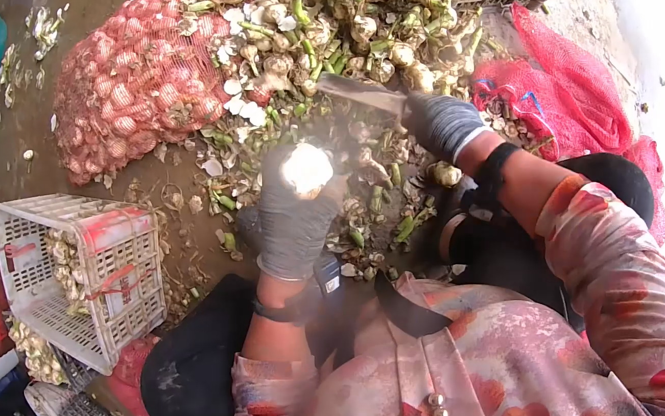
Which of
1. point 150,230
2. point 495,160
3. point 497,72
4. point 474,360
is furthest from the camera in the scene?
point 150,230

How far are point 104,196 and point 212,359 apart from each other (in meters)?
0.655

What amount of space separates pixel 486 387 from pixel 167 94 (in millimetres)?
658

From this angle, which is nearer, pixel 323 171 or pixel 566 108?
pixel 323 171

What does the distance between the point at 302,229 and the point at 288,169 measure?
59mm

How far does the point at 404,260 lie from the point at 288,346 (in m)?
0.442

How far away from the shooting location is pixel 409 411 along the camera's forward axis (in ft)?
0.593

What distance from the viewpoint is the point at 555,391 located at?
135 mm

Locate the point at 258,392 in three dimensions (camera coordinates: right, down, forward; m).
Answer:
(-0.081, 0.199, 0.290)

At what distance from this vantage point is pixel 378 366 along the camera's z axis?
23.4 centimetres

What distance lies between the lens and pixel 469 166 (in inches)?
13.87

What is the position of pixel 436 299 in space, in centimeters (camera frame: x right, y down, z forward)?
(11.1, 9.9, 31.4)

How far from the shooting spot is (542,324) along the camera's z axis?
197 mm

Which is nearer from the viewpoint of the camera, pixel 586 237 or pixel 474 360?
pixel 474 360

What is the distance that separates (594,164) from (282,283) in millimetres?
410

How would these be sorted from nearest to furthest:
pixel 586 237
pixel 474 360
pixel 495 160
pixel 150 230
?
pixel 474 360, pixel 586 237, pixel 495 160, pixel 150 230

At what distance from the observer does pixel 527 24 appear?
526 mm

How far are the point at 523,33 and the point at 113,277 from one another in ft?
3.490

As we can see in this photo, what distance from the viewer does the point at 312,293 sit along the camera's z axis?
34.6cm

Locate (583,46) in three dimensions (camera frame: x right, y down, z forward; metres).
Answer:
(0.674, -0.436, 0.556)

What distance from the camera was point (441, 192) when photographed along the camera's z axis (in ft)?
2.143

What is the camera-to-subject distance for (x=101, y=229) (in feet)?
1.730

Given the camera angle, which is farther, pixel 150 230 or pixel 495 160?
pixel 150 230
